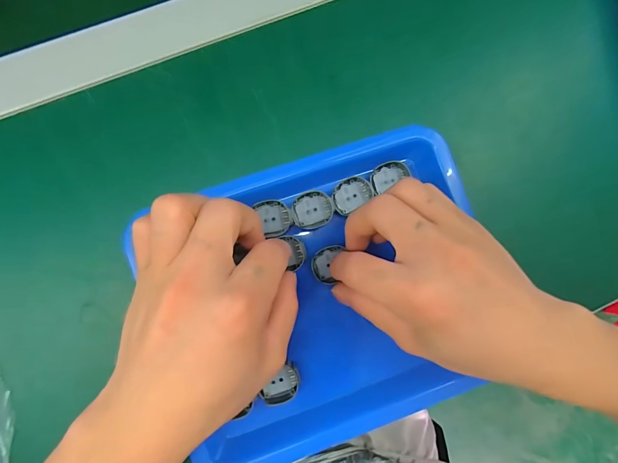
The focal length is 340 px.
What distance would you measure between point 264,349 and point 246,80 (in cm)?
19.2

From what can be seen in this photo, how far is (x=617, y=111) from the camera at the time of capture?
293 millimetres

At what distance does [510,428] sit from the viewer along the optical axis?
954 mm

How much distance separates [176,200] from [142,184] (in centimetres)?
9.8

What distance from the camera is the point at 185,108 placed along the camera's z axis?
246mm

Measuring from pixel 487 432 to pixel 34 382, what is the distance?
1.09 meters

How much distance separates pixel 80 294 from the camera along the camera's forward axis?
23.1 centimetres

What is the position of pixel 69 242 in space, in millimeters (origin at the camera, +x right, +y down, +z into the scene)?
(-165, 7, 234)

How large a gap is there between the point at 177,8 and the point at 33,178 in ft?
0.51

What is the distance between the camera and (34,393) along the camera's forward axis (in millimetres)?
220

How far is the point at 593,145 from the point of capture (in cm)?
31.3

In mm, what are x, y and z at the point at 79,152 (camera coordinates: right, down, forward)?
(-163, -56, 240)

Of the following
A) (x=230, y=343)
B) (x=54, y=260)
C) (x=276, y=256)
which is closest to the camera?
(x=230, y=343)

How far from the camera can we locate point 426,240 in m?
0.17

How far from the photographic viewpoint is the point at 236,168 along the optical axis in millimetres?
253

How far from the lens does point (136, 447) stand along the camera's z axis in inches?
5.88

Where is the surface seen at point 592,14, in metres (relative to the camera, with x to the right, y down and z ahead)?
(0.236, -0.181, 0.282)

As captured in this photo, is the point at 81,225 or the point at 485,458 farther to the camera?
the point at 485,458

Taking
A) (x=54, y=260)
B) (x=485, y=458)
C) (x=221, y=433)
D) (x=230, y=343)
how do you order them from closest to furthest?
(x=230, y=343) → (x=221, y=433) → (x=54, y=260) → (x=485, y=458)

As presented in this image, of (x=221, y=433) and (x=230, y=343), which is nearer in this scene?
(x=230, y=343)

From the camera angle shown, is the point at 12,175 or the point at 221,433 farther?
the point at 12,175

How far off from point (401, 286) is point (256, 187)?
11.5cm

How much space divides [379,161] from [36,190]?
9.33 inches
